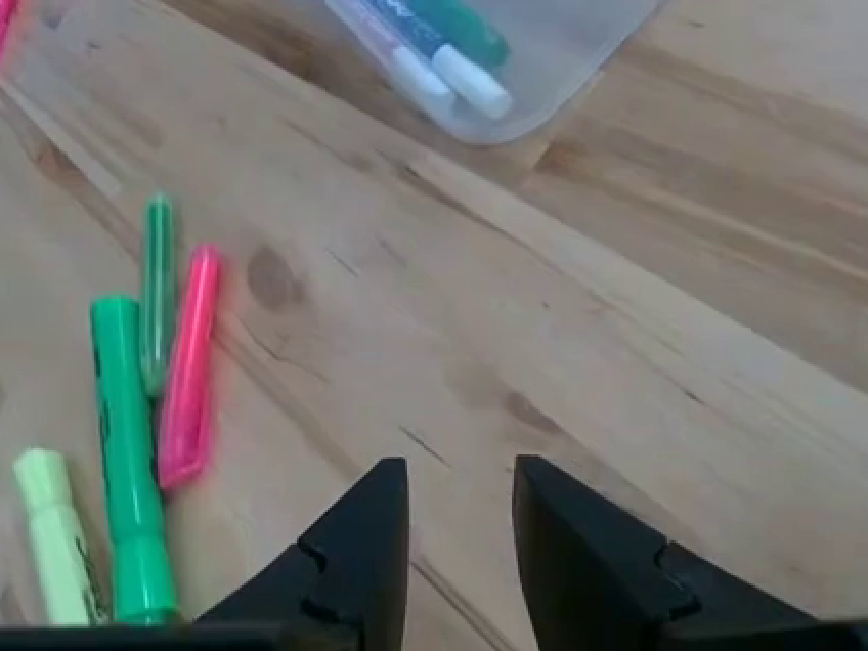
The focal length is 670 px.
1. Relative to where the hand is now, is the pink marker at column 183, row 422 left or right?
left
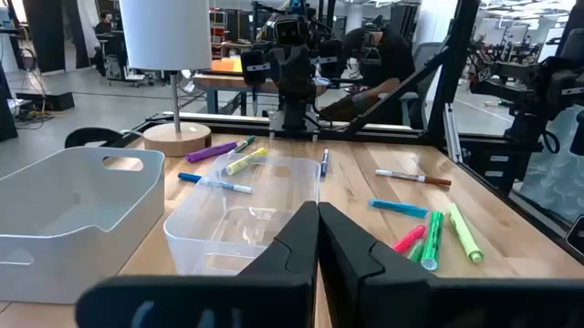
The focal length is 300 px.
2. Relative to where the hand is now, is the pink highlighter at column 414, row 235 left or right?
right
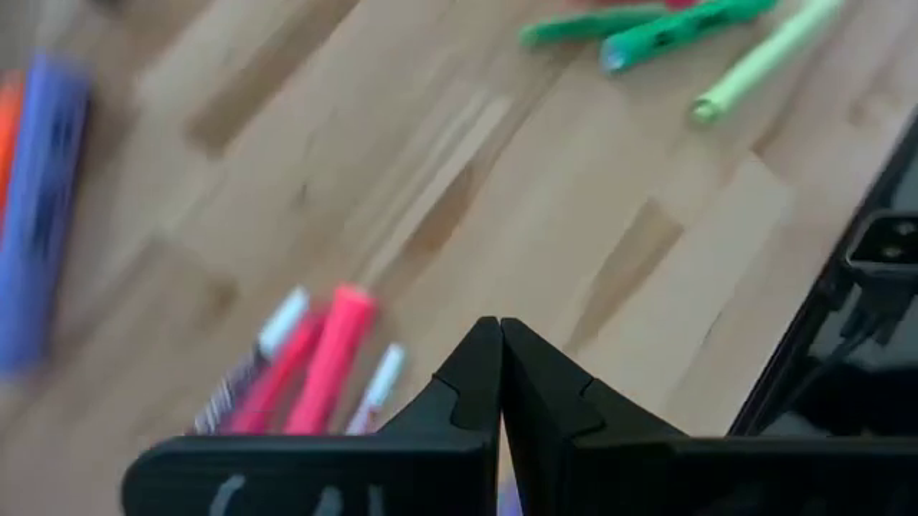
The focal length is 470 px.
3. Relative to where the hand is now, is the red marker at column 250, row 422 left or right?
left
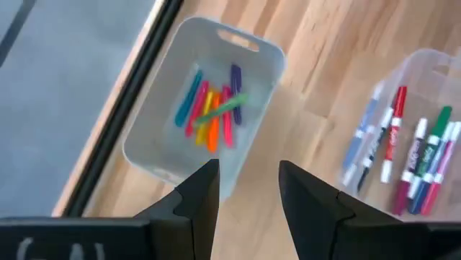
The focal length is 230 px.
4. Relative to where the hand is now, is the red marker at column 396, row 122 left or right?
right
